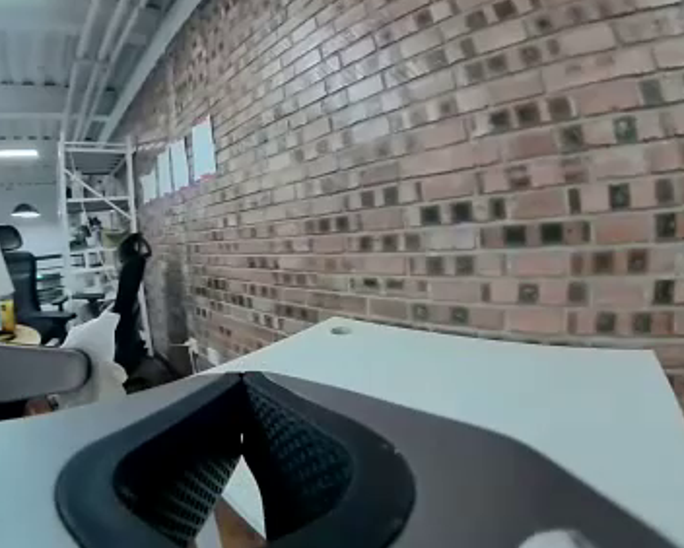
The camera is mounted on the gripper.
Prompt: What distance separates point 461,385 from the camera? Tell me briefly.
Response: About 0.519 m.

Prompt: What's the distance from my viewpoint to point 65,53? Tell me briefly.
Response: Estimated at 1.376 m.

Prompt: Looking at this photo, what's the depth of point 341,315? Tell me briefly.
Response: Depth: 0.930 m.

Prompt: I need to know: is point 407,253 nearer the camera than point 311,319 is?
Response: Yes.

